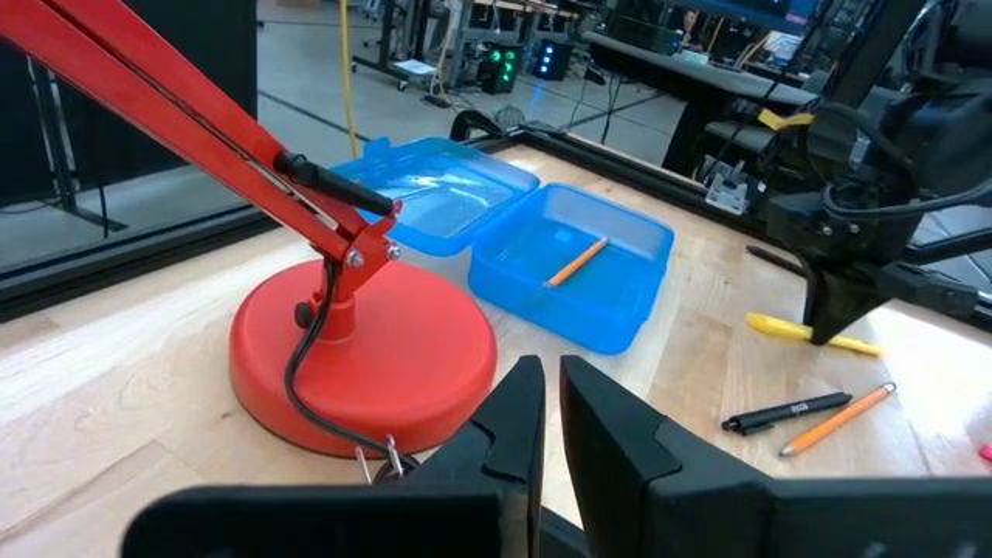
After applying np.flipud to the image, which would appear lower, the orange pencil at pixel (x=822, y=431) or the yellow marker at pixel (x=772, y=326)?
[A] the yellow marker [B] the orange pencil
A
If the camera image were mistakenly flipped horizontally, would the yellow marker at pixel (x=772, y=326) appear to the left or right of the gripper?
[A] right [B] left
B
